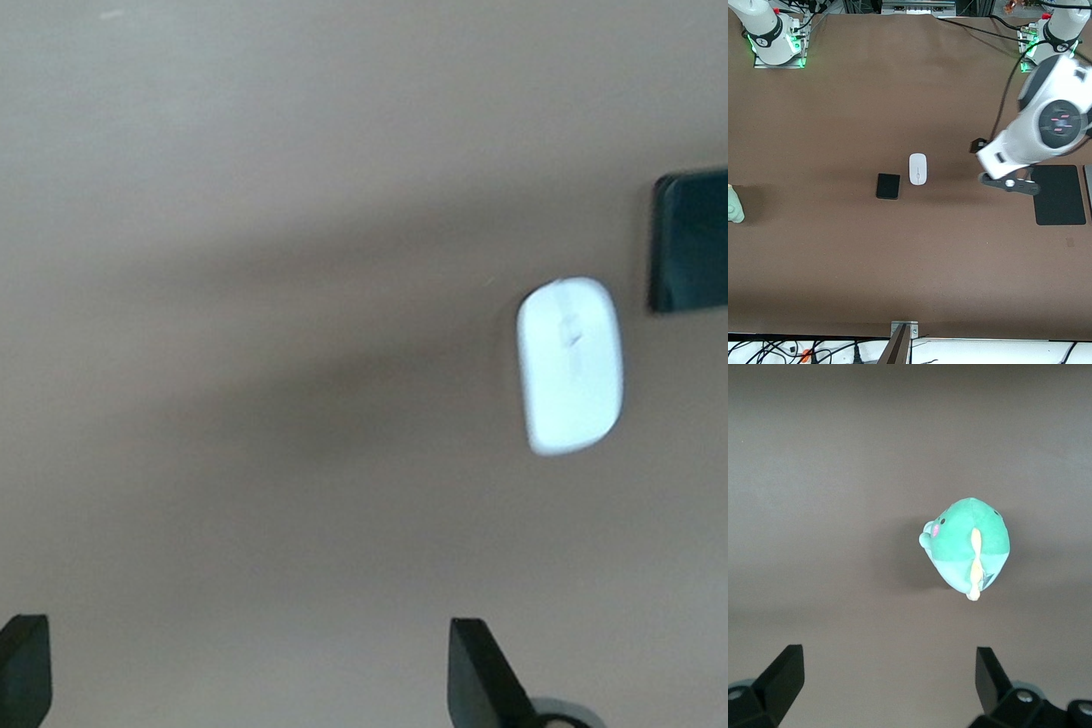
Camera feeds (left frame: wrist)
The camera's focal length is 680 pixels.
Q: In the real world, how wide is the mouse @ (570,367)? Reply in plain English.
A: Maybe 6.4 centimetres.
Q: Give me the depth of the mouse @ (570,367). Reply in plain English.
A: 41.7 centimetres.
